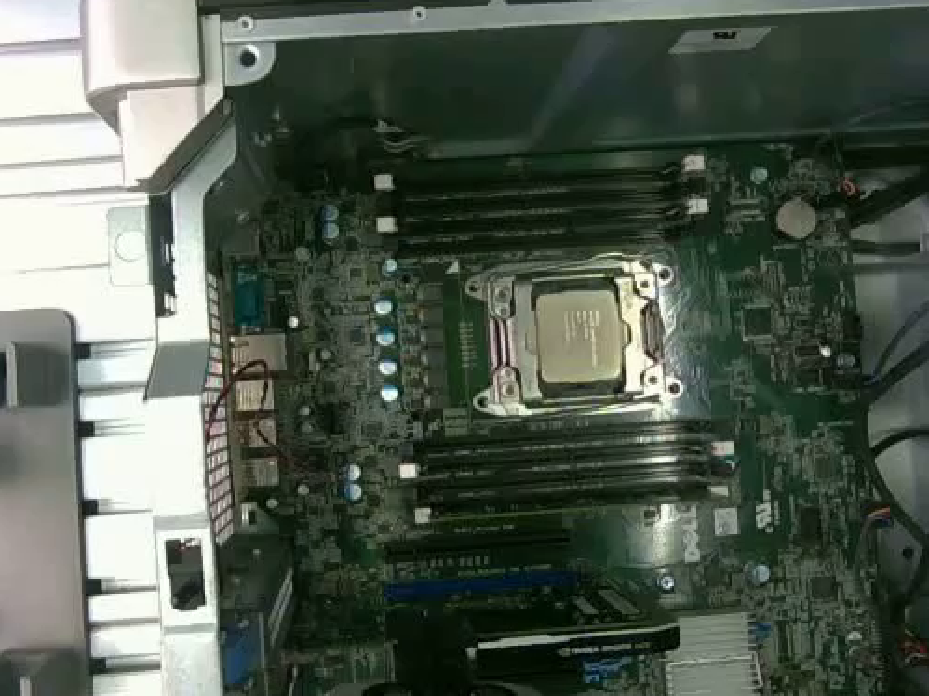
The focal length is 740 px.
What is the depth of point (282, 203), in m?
0.361
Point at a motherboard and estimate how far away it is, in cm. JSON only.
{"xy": [546, 401], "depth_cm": 35.5}
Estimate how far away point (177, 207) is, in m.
0.224
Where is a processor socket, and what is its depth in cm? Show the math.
Position in the image: (576, 328)
Opposite edges: (488, 341), (662, 330)
Span in the image = √((662 - 488)² + (341 - 330)²) = 174 px
Real span ≈ 8.5 cm
Distance = focal length · real span / span in the image = 740 · 8.5 / 174 = 36.1 cm
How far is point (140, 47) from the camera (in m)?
0.210
